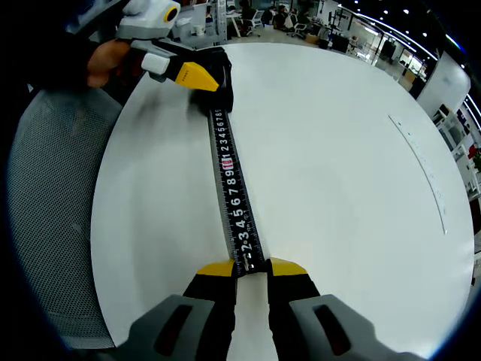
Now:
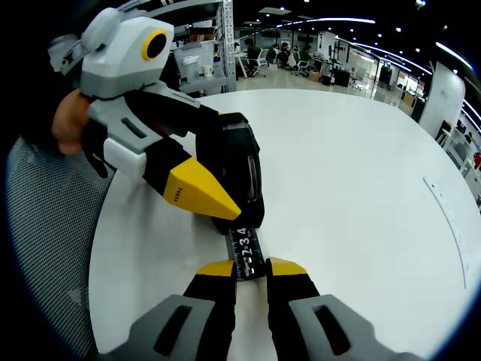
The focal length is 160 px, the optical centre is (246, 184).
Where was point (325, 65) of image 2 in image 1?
[324, 30]
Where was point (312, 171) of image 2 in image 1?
[276, 88]
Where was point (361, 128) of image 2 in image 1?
[331, 72]
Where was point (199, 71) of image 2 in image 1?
[191, 30]
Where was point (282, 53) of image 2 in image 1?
[279, 15]
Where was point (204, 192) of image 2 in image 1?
[197, 74]
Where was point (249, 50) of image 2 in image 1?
[244, 10]
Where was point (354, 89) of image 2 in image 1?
[352, 55]
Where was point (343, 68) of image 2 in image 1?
[342, 35]
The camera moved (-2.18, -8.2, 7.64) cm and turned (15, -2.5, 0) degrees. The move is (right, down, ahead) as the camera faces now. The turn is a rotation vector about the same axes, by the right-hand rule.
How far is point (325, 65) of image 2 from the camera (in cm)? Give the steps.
Match in image 1: (324, 30)
Lens distortion: too large to triangulate
Depth ≈ 320.7 cm
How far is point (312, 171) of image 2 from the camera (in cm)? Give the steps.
Match in image 1: (276, 88)
Lens distortion: too large to triangulate
Depth ≈ 19.1 cm
